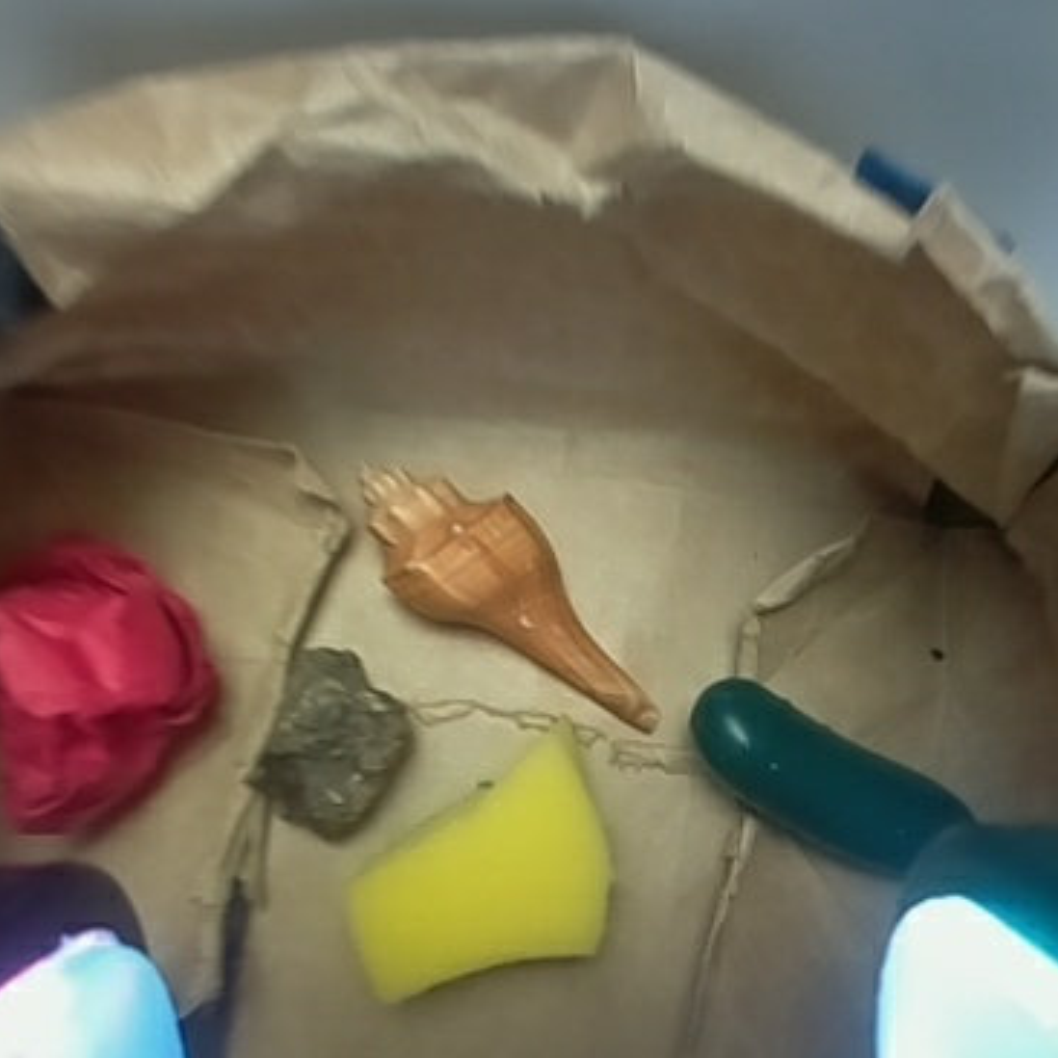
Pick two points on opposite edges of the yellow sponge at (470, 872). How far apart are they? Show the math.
Real size ≈ 5.3 cm
Edges: (349, 912), (602, 830)
Size in the image = √((602 - 349)² + (912 - 830)²) = 266 px
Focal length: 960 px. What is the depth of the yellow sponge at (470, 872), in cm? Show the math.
Distance from the camera = focal length × real size / size in the image = 960 × 5.3 / 266 = 19.1 cm
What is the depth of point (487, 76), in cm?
14.7
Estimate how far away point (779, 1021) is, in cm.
21.0
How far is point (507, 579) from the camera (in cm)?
20.7
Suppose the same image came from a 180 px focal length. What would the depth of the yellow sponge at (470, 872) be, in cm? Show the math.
Distance from the camera = focal length × real size / size in the image = 180 × 5.3 / 266 = 3.6 cm
